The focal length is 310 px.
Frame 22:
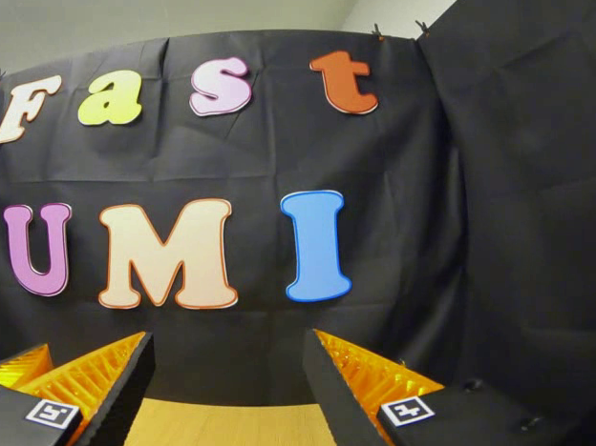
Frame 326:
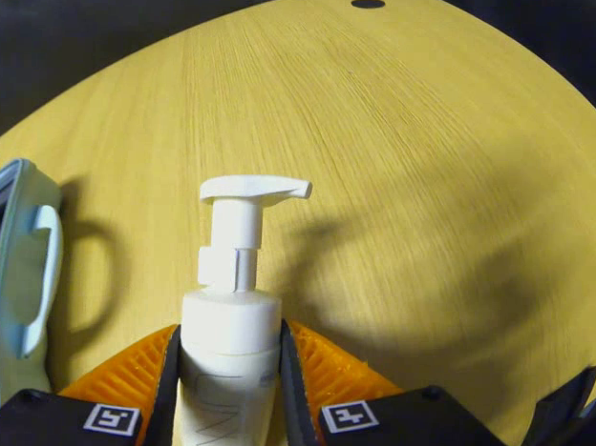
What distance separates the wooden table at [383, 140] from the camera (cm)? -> 23.4 cm
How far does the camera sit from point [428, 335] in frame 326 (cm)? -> 16.2 cm
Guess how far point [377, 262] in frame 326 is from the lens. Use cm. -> 19.1 cm
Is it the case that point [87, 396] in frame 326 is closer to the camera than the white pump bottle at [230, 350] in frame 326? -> Yes
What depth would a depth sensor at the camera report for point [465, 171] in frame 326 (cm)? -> 20.6 cm
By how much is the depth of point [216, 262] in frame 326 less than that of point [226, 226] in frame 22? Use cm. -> 63.2 cm
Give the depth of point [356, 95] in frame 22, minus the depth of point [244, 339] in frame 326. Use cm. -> 75.8 cm
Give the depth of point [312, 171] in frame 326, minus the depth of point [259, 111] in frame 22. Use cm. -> -61.7 cm
